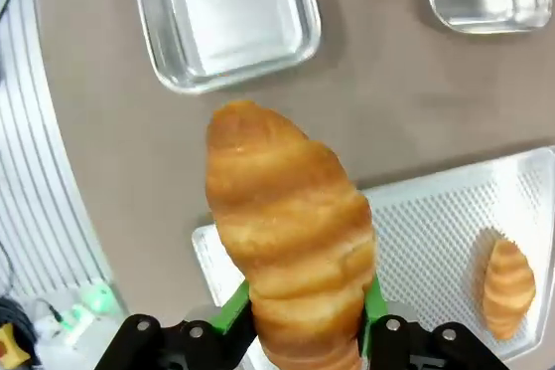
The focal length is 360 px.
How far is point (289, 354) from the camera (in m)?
0.112
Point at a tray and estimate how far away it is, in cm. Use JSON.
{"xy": [440, 222], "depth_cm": 35.1}
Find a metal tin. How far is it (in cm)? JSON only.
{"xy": [227, 5], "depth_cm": 27.9}
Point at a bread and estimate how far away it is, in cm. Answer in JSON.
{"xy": [294, 224], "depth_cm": 10.5}
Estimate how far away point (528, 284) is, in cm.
33.5
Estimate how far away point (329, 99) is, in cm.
31.0
